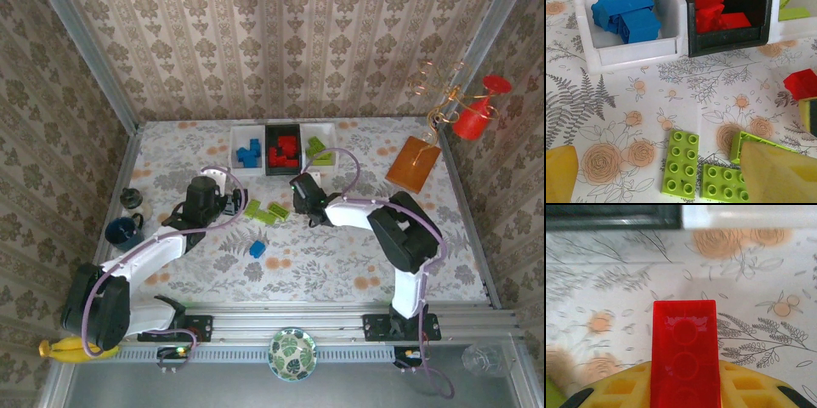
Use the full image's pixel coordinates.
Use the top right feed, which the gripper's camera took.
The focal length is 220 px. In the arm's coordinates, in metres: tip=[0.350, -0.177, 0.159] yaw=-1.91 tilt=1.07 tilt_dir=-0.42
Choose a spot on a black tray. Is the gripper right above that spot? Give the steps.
Black tray: at (725, 44)
Where the gripper would land: (639, 194)
Offset right in the picture: about 0.105 m
Offset up in the picture: about 0.169 m
Picture right, in the arm's axes = (cos(yaw), sin(yaw)) = (cos(-1.91), sin(-1.91)) = (-0.333, -0.943)
Picture up, in the arm's axes = (-sin(yaw), cos(yaw)) = (0.943, -0.333)
Move = offset right * picture right + offset up * picture up = 0.105 * (-0.333, -0.943) + 0.169 * (0.943, -0.333) = (0.124, -0.155) m
Goal = tip + move = (0.350, -0.177) + (0.124, -0.155) = (0.474, -0.332) m
Length of the move = sqrt(0.124^2 + (-0.155)^2) = 0.198 m
Lined up (within 0.02 m)? 0.198 >= 0.02, so no
